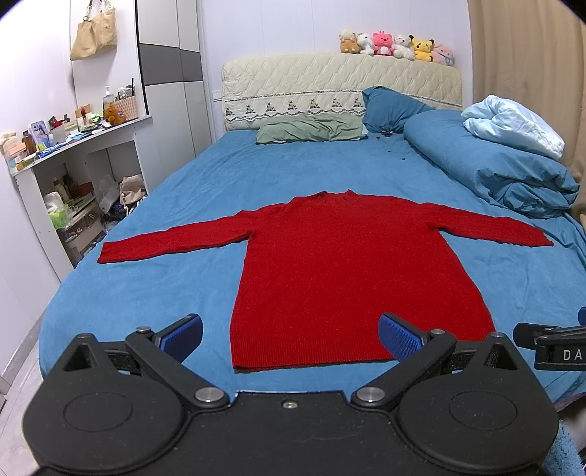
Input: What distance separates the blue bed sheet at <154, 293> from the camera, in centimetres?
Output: 48.2
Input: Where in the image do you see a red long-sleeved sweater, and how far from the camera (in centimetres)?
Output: <340, 271>, 50.6 centimetres
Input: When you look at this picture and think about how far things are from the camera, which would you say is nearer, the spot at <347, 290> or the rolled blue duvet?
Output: spot at <347, 290>
